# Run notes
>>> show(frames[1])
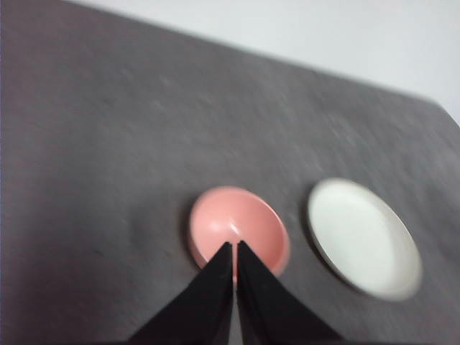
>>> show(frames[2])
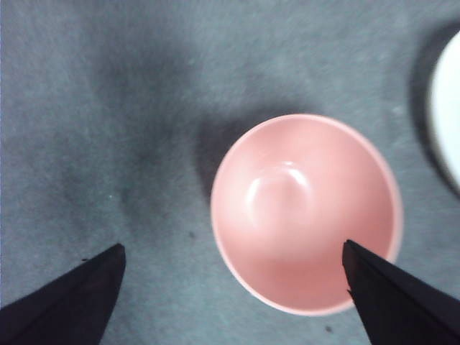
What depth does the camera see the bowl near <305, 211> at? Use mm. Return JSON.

{"result_mm": 253}

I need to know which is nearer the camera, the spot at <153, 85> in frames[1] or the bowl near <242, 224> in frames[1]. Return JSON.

{"result": "bowl near <242, 224> in frames[1]"}

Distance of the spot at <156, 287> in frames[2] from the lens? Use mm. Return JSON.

{"result_mm": 231}

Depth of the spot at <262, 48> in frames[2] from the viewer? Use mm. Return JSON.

{"result_mm": 273}

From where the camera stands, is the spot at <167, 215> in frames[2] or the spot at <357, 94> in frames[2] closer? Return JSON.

{"result": "spot at <167, 215> in frames[2]"}

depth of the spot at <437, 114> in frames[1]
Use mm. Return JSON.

{"result_mm": 1055}

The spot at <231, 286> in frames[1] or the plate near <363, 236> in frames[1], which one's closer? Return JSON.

{"result": "spot at <231, 286> in frames[1]"}

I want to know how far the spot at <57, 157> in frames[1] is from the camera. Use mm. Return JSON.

{"result_mm": 398}

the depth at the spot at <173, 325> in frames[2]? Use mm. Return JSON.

{"result_mm": 230}

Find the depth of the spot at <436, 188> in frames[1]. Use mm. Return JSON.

{"result_mm": 743}

